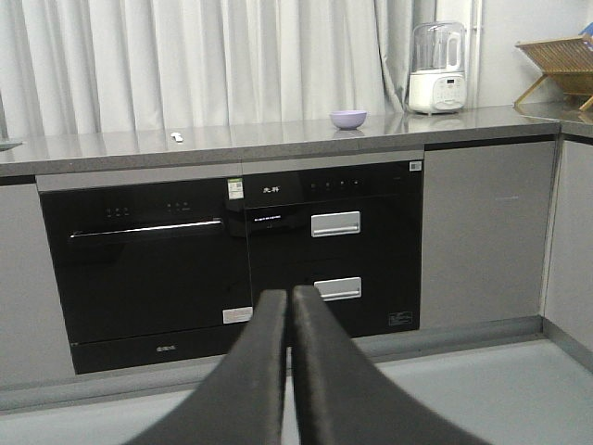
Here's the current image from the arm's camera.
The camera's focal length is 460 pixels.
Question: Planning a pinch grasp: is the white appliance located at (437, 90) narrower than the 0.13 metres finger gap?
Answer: No.

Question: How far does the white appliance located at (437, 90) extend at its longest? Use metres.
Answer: 0.36 metres.

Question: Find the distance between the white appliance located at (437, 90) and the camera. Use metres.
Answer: 1.86 metres.

